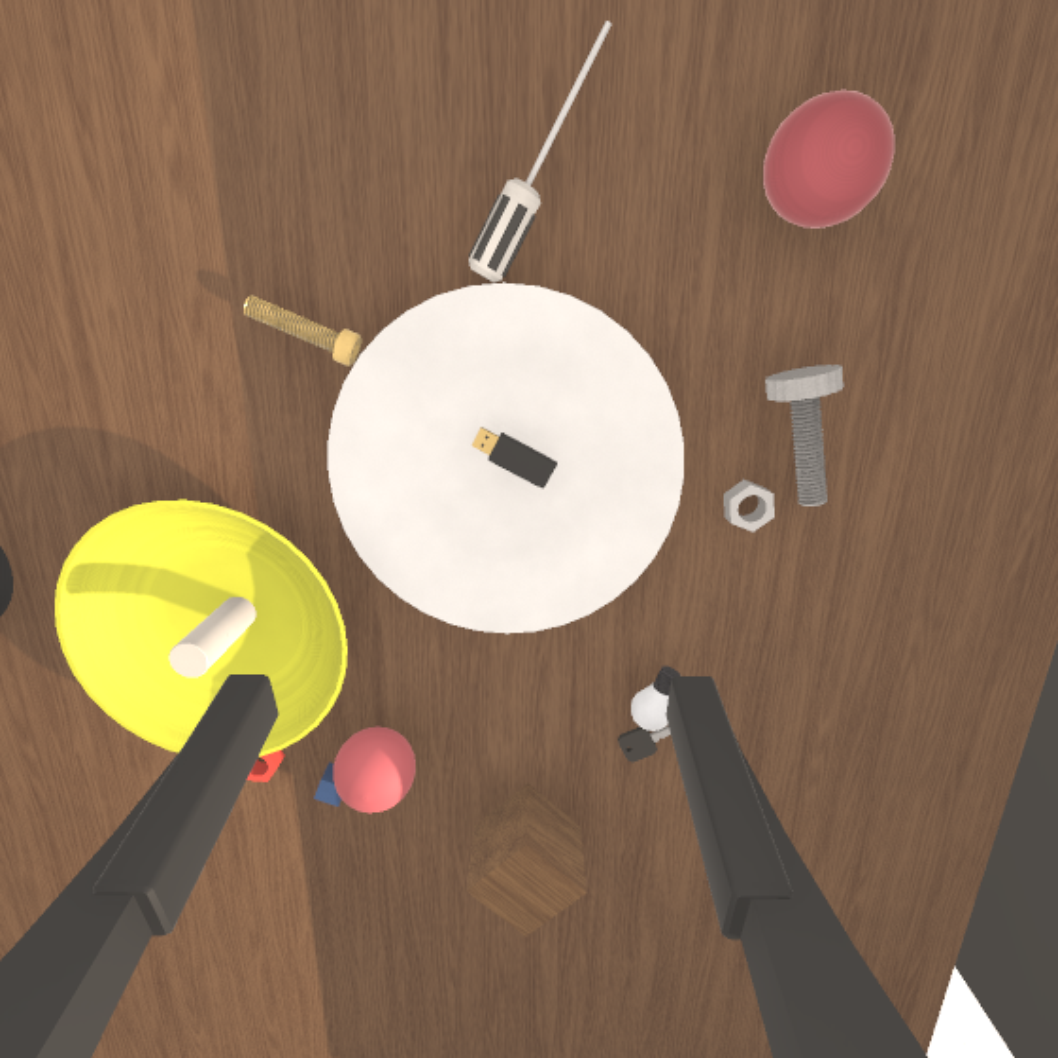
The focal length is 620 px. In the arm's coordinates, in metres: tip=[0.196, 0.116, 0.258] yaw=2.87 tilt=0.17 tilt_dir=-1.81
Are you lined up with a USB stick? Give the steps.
USB stick: pixel (514, 456)
Spot straight below the gripper: (518, 427)
Offset right in the picture ≈ -0.002 m
Offset up in the picture ≈ -0.015 m
Picture right, in the arm's axes = (cos(yaw), sin(yaw)) = (cos(2.87), sin(2.87)) = (-0.963, 0.268)
Picture up, in the arm's axes = (-sin(yaw), cos(yaw)) = (-0.268, -0.963)
Move = offset right · picture right + offset up · picture up = -0.002 · (-0.963, 0.268) + (-0.015) · (-0.268, -0.963) = (0.006, 0.014) m
Goal = tip + move = (0.196, 0.116) + (0.006, 0.014) = (0.202, 0.130) m
Length of the move = √(0.006² + 0.014²) = 0.015 m
Lined up (within 0.02 m)? 0.015 < 0.02, so yes
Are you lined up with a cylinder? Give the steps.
Cylinder: pixel (212, 637)
Spot straight below the gripper: (518, 427)
Offset right in the picture ≈ -0.175 m
Offset up in the picture ≈ -0.113 m
Picture right, in the arm's axes = (cos(yaw), sin(yaw)) = (cos(2.87), sin(2.87)) = (-0.963, 0.268)
Picture up, in the arm's axes = (-sin(yaw), cos(yaw)) = (-0.268, -0.963)
Move = offset right · picture right + offset up · picture up = -0.175 · (-0.963, 0.268) + (-0.113) · (-0.268, -0.963) = (0.199, 0.062) m
Goal = tip + move = (0.196, 0.116) + (0.199, 0.062) = (0.395, 0.178) m
Length of the move = √(0.199² + 0.062²) = 0.208 m
Lined up (within 0.02 m)? 0.208 ≥ 0.02, so no
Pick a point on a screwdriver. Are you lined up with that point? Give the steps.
Screwdriver: pixel (518, 204)
Spot straight below the gripper: (518, 427)
Offset right in the picture ≈ 0.000 m
Offset up in the picture ≈ 0.114 m
Picture right, in the arm's axes = (cos(yaw), sin(yaw)) = (cos(2.87), sin(2.87)) = (-0.963, 0.268)
Picture up, in the arm's axes = (-sin(yaw), cos(yaw)) = (-0.268, -0.963)
Move = offset right · picture right + offset up · picture up = 0.000 · (-0.963, 0.268) + 0.114 · (-0.268, -0.963) = (-0.031, -0.110) m
Goal = tip + move = (0.196, 0.116) + (-0.031, -0.110) = (0.165, 0.006) m
Length of the move = √((-0.031)² + (-0.110)²) = 0.114 m
Lined up (within 0.02 m)? 0.114 ≥ 0.02, so no
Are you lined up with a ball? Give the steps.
Ball: pixel (828, 159)
Spot straight below the gripper: (518, 427)
Offset right in the picture ≈ 0.139 m
Offset up in the picture ≈ 0.127 m
Picture right, in the arm's axes = (cos(yaw), sin(yaw)) = (cos(2.87), sin(2.87)) = (-0.963, 0.268)
Picture up, in the arm's axes = (-sin(yaw), cos(yaw)) = (-0.268, -0.963)
Move = offset right · picture right + offset up · picture up = 0.139 · (-0.963, 0.268) + 0.127 · (-0.268, -0.963) = (-0.168, -0.085) m
Goal = tip + move = (0.196, 0.116) + (-0.168, -0.085) = (0.028, 0.031) m
Length of the move = √((-0.168)² + (-0.085)²) = 0.188 m
Lined up (within 0.02 m)? 0.188 ≥ 0.02, so no
